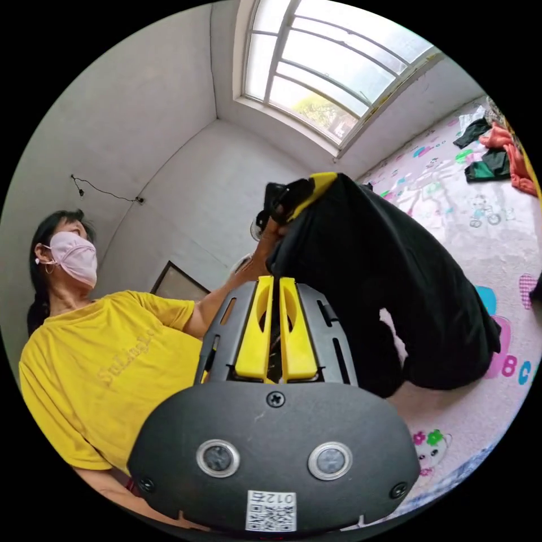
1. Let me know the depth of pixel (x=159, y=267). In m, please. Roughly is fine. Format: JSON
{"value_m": 1.8}
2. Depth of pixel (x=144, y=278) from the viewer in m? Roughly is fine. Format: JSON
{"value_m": 1.8}
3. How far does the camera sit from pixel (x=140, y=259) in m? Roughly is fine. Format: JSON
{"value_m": 1.8}
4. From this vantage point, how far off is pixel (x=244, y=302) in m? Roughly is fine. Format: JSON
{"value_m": 0.1}
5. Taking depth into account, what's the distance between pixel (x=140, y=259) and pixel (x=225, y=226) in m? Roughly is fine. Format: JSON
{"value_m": 1.3}
